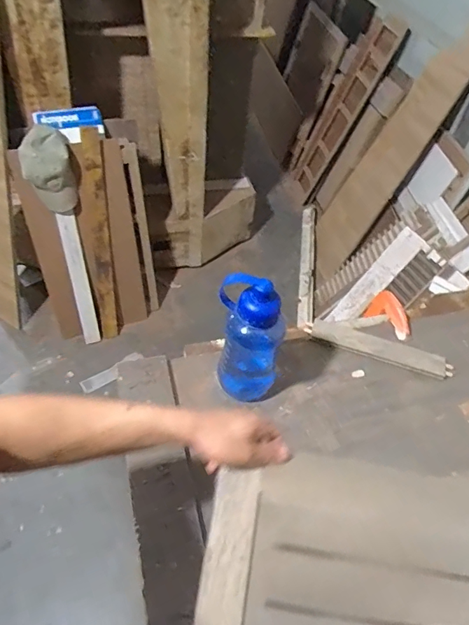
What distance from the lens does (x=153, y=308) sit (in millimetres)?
2113

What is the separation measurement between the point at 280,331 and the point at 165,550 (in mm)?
385

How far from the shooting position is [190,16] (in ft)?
4.209

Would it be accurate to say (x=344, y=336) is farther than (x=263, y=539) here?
Yes

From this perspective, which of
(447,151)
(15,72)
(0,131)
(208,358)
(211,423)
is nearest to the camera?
(211,423)

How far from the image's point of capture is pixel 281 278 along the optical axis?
2259mm

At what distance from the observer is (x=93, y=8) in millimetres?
1164

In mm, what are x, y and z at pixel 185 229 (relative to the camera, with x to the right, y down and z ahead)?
(-228, -384, 2020)

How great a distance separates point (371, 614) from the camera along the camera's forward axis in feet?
1.586

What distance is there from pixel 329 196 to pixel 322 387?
1.936 metres

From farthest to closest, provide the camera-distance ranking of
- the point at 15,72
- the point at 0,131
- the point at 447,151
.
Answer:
1. the point at 447,151
2. the point at 0,131
3. the point at 15,72

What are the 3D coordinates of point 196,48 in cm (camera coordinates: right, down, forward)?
(-12.6, -88.4, 146.5)

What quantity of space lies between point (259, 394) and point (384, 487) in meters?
0.327

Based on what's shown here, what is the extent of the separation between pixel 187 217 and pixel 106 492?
118.9cm

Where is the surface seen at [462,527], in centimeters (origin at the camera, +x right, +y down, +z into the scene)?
(28.7, 27.0, 54.1)

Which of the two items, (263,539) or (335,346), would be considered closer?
(263,539)

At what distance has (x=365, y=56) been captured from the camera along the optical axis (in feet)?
7.186

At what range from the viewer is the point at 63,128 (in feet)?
4.361

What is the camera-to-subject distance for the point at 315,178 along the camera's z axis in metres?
2.585

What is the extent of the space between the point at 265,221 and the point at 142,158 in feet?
3.134

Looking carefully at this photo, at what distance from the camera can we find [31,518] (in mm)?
1300

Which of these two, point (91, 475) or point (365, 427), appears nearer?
point (365, 427)

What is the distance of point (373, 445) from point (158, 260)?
1468mm
